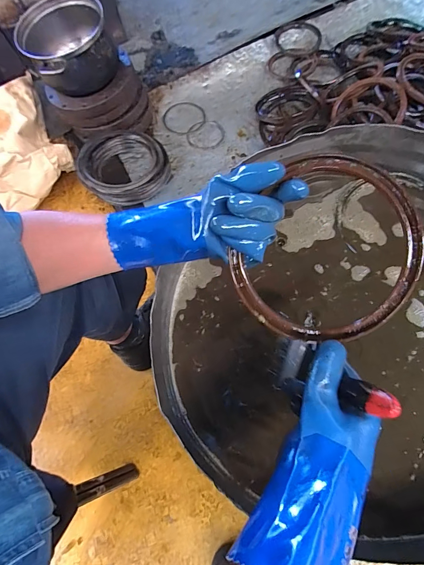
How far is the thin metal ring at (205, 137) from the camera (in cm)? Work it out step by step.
Edges: (185, 135), (225, 135)
Physical span ≈ 11.4 cm
Span in the image = 225 − 185 = 40 px
Focal length ≈ 330 px
Distance = focal length × physical span ÷ span in the image = 330 × 11.4 ÷ 40 = 94.0 cm
